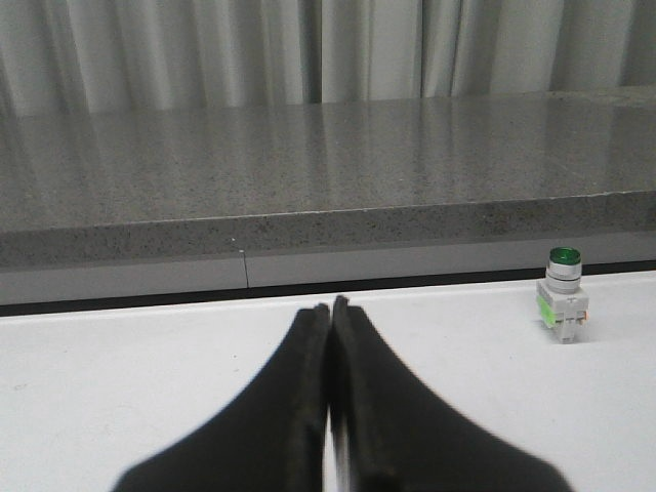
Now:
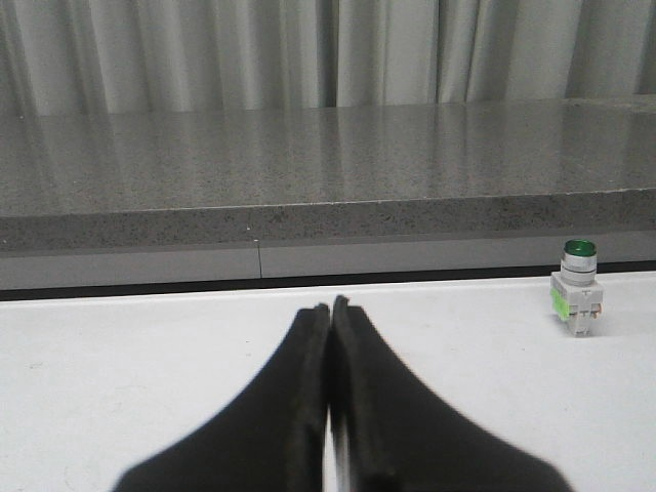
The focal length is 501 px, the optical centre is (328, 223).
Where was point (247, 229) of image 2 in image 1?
[232, 239]
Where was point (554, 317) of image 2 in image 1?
[540, 323]
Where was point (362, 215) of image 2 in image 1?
[348, 224]
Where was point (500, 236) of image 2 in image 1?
[486, 241]
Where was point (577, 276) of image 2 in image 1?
[562, 284]
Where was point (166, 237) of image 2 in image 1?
[149, 249]
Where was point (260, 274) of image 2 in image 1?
[246, 284]
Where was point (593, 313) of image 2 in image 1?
[579, 320]
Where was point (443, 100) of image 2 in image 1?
[428, 95]
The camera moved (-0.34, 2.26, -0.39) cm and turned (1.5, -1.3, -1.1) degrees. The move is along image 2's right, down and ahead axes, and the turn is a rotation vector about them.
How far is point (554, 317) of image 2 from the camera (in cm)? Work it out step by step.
In image 1: (540, 323)
Lens distortion: small
Without the rotation = (540, 323) rotated by (-1.5, 1.3, 1.1) degrees = (553, 342)
Parallax in y = 342 - 317 = 25 px
Pixels from centre = 342 - 223 = 119 px
Depth = (focal length · move down - pixels from centre · move ahead) / parallax = (501 · 2.26 - 119 · (-0.39)) / 25 = (1132.26 - (-46.41)) / 25 = 1178.67 / 25 = 47.1 cm
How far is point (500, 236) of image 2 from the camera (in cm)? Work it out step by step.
In image 1: (486, 241)
Lens distortion: small
Without the rotation = (486, 241) rotated by (-1.5, 1.3, 1.1) degrees = (498, 258)
Parallax in y = 258 - 236 = 22 px
Pixels from centre = 258 - 223 = 35 px
Depth = (focal length · move down - pixels from centre · move ahead) / parallax = (501 · 2.26 - 35 · (-0.39)) / 22 = (1132.26 - (-13.65)) / 22 = 1145.91 / 22 = 52.1 cm
